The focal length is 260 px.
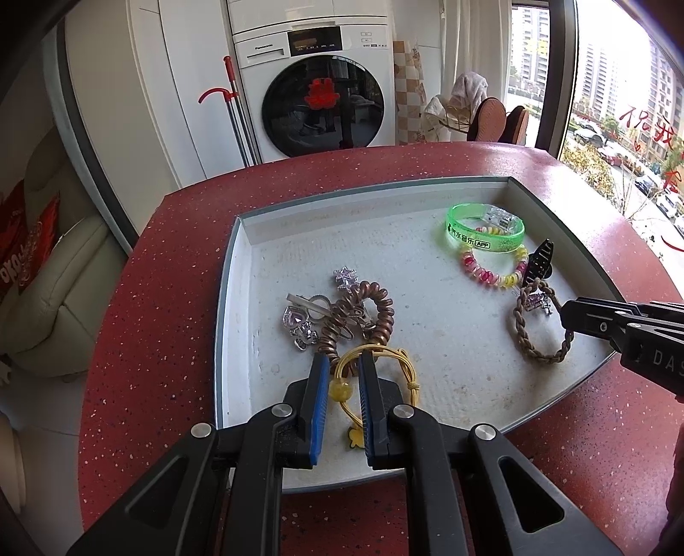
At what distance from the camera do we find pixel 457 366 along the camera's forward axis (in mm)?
146

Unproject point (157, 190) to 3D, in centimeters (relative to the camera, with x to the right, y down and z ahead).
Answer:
(-63.7, -34.5, 68.1)

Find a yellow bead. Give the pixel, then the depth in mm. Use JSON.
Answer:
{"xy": [340, 390], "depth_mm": 132}

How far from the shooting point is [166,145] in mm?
596

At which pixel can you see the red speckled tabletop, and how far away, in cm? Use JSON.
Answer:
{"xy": [180, 265], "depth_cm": 24.0}

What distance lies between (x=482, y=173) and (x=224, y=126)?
1003 millimetres

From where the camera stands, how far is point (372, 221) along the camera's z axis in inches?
9.41

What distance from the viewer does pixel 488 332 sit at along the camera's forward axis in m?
0.16

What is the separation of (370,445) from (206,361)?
14.8 centimetres

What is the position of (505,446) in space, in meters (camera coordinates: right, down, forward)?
(0.046, 0.044, 0.055)

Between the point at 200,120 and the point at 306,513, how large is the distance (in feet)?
3.93

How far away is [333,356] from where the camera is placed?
148 mm

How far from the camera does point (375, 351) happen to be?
0.14m

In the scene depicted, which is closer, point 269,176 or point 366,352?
point 366,352

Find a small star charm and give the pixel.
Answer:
(345,278)

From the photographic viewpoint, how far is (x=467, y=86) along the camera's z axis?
63.4cm

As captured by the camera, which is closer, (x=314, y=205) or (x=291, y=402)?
(x=291, y=402)

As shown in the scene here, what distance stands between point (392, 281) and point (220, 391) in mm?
137

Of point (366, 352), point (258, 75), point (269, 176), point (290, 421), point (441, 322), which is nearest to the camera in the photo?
point (290, 421)

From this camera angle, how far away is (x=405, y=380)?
0.478ft

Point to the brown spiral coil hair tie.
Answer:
(364, 316)
